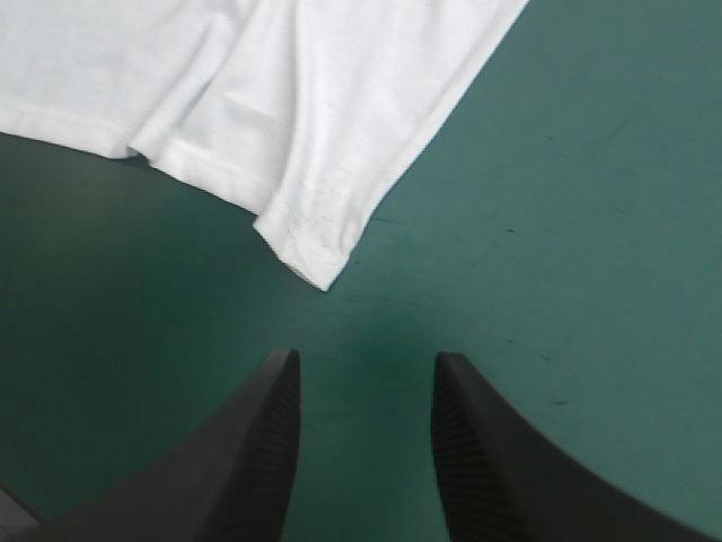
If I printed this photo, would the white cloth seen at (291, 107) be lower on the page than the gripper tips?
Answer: no
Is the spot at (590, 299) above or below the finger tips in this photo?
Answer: above
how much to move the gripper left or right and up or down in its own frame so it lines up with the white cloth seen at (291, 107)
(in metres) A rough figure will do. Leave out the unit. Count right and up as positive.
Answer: [-0.04, 0.03]
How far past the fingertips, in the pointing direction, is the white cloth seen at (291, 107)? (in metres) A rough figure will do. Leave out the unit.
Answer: 0.22
